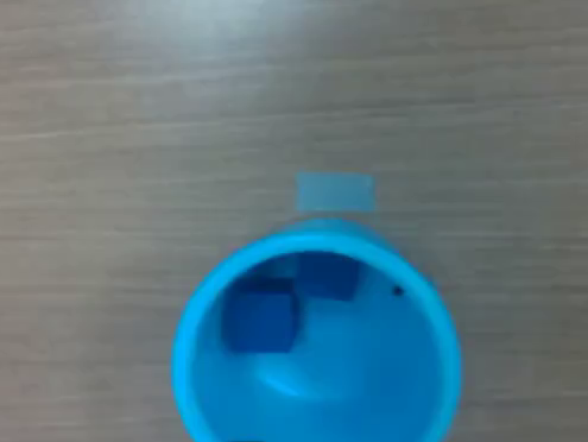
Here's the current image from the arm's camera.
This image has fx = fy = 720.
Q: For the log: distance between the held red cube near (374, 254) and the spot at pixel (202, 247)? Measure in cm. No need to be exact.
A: I'd need a view that shows the held red cube, and this one doesn't.
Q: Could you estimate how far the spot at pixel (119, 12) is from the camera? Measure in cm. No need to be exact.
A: 30 cm
